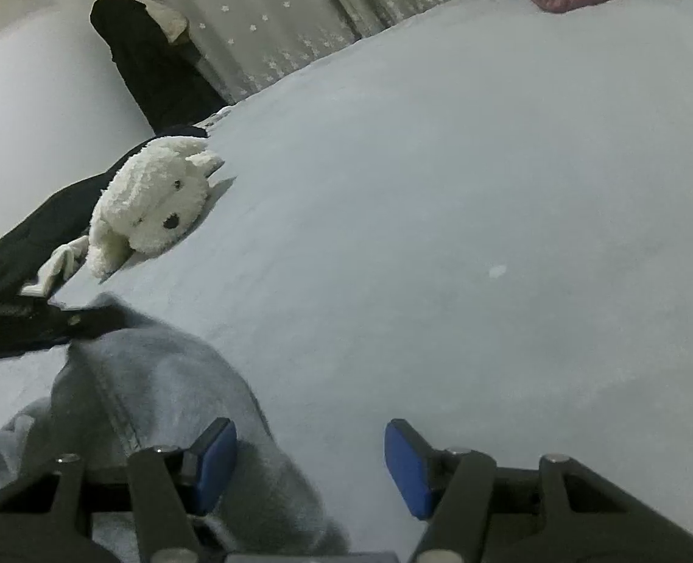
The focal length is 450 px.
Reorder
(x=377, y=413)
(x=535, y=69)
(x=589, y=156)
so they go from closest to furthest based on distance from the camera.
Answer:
(x=377, y=413)
(x=589, y=156)
(x=535, y=69)

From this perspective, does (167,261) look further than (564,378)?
Yes

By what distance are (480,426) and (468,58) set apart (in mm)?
472

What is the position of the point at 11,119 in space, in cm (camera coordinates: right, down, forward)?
(-151.3, -79.5, 156.8)

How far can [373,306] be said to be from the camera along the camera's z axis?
21.2 centimetres

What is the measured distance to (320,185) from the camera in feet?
1.246

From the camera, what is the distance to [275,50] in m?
2.120

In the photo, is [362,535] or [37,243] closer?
[362,535]

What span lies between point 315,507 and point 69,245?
841mm

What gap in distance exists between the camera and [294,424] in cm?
17.4

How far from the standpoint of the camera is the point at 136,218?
491 millimetres

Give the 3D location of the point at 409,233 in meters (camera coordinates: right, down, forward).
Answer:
(0.035, -0.027, 0.249)

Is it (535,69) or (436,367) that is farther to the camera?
(535,69)

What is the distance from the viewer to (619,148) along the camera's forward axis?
0.206 metres

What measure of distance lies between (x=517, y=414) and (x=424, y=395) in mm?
37

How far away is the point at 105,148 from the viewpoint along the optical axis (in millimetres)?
1963

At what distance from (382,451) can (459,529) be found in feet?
0.279

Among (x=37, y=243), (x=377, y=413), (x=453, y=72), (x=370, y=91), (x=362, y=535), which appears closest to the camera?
(x=362, y=535)

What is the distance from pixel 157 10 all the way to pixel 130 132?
2.359 feet

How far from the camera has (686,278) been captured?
0.429ft

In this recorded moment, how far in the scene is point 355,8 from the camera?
187.1 centimetres

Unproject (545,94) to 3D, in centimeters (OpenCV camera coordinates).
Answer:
(15.3, -14.4, 30.0)

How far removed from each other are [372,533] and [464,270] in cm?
12.1
